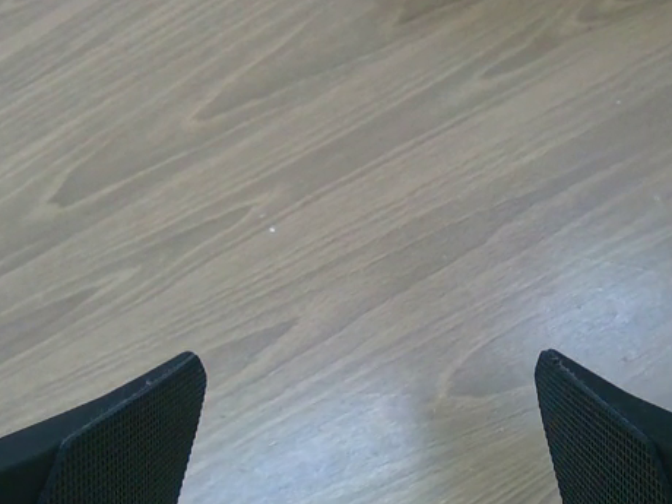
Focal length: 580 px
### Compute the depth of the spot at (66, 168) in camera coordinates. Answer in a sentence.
The spot at (66, 168) lies at roughly 0.385 m from the camera.

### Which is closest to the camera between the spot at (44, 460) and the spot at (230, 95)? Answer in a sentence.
Of the spot at (44, 460) and the spot at (230, 95), the camera is closer to the spot at (44, 460).

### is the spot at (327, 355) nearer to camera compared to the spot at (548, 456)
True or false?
False

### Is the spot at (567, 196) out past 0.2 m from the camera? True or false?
True

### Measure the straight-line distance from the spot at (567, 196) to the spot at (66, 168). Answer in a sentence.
A straight line from the spot at (567, 196) to the spot at (66, 168) would be 0.306 m long.

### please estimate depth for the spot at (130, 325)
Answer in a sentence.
The depth of the spot at (130, 325) is 0.335 m.

